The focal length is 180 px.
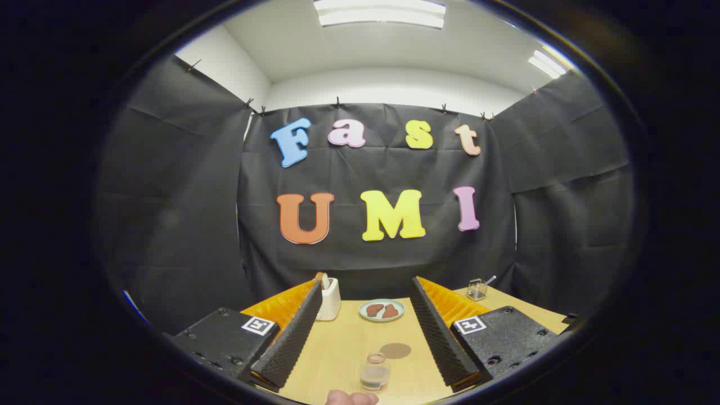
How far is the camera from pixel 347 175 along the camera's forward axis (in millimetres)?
991

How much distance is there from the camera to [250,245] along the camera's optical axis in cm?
89.4

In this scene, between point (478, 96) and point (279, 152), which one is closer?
point (279, 152)

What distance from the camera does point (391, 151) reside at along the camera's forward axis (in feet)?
3.380

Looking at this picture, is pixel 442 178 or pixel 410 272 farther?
pixel 442 178

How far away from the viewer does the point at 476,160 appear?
3.421 ft

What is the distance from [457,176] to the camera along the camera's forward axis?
1.022 metres

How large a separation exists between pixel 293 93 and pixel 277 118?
0.968 metres

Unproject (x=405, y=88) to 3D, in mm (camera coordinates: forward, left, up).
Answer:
(1483, -420, 1456)

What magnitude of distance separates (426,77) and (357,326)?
8.449ft

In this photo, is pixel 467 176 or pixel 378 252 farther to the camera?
pixel 467 176

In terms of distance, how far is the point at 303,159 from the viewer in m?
1.000

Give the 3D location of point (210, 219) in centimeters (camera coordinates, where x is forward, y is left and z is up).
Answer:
(68.2, 78.4, -5.4)

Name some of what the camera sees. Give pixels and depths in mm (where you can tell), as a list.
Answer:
- small clear bottle (375, 371)
- table (343, 343): 462 mm

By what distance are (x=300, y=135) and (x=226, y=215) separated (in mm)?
703

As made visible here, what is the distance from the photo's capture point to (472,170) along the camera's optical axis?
1028 mm

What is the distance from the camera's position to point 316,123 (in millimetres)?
1057

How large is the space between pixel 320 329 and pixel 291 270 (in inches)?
16.92
